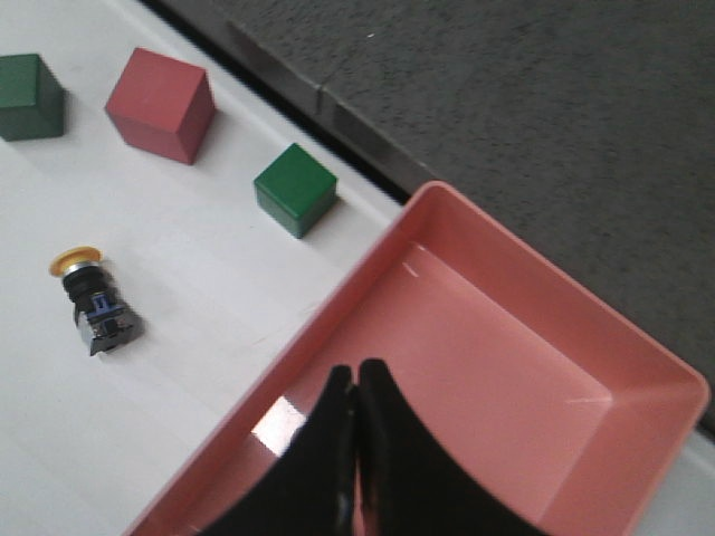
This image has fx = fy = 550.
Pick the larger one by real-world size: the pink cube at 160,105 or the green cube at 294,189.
pink cube
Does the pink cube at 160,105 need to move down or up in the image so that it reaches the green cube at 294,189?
down
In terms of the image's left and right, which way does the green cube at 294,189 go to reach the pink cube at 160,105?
left
